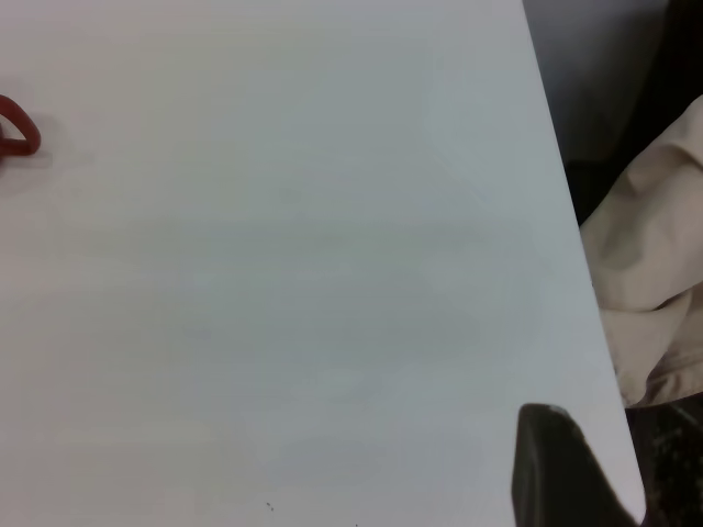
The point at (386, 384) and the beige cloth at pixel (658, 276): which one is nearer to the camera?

The point at (386, 384)

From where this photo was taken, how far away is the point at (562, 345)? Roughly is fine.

20 inches

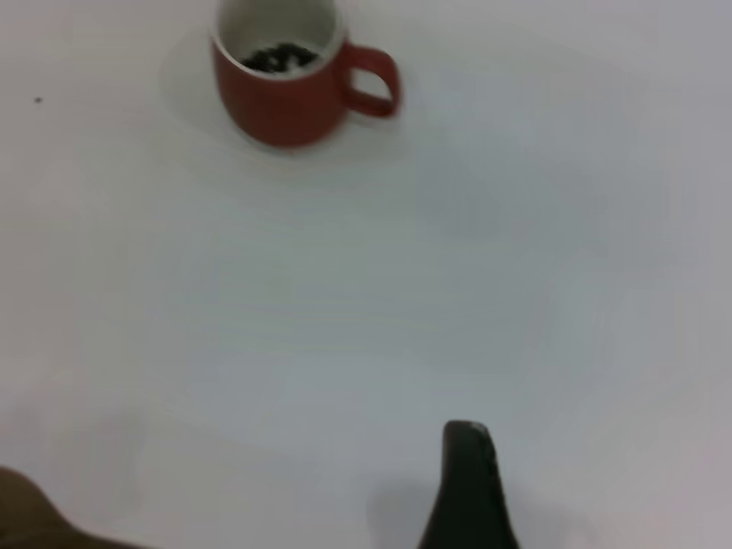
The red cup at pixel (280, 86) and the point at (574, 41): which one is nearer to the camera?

The red cup at pixel (280, 86)

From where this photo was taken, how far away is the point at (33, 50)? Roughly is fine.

20 inches

